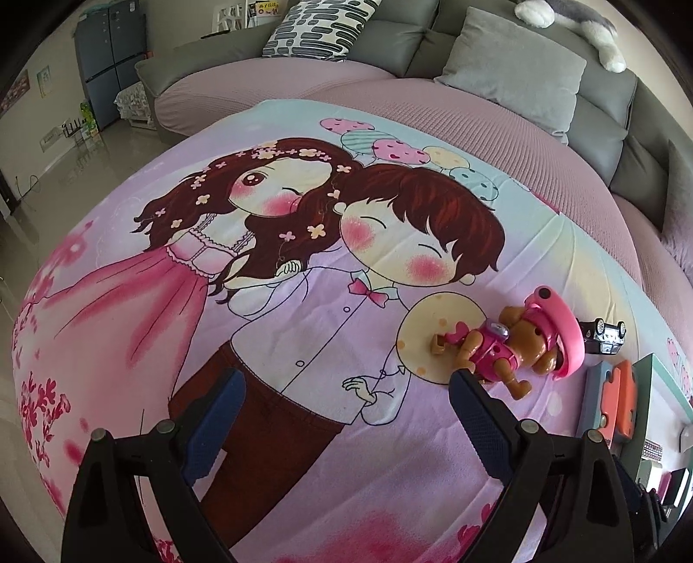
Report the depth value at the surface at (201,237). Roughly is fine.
Somewhere near 18 cm.

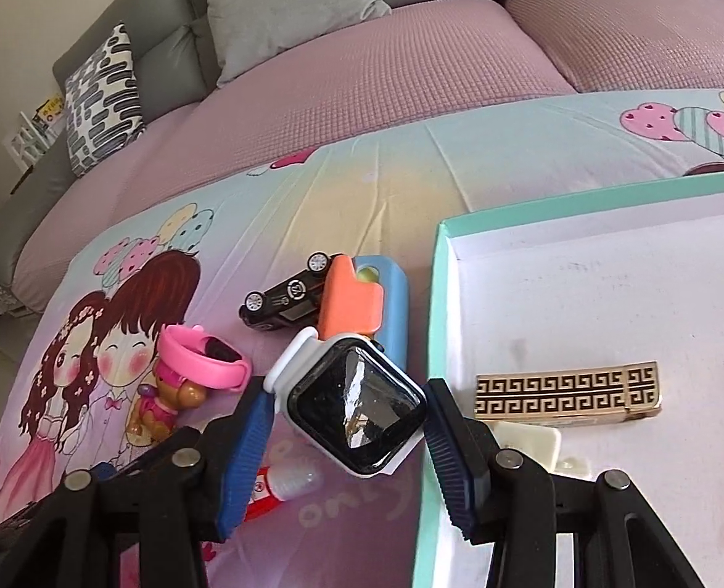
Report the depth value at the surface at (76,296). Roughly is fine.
Somewhere near 40 cm.

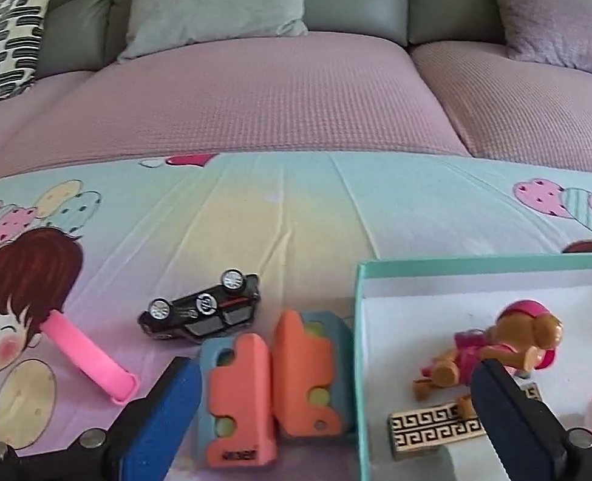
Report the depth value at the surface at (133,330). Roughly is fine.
Somewhere near 22 cm.

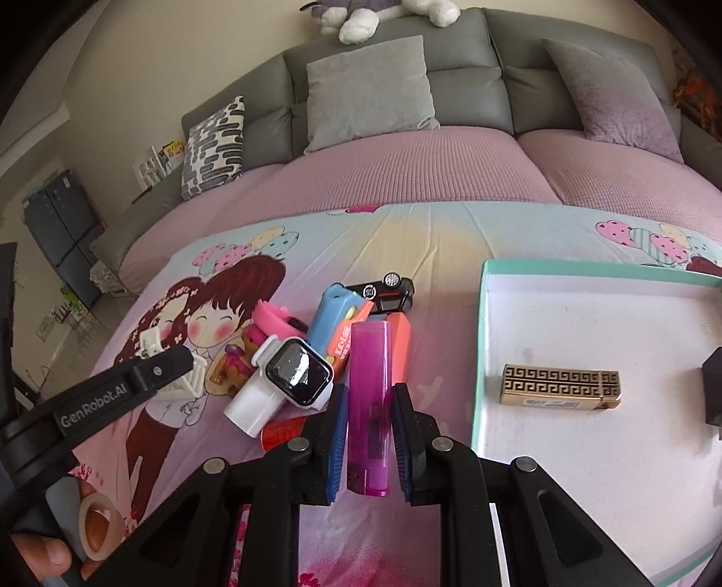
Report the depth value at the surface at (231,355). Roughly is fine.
Somewhere near 22 cm.

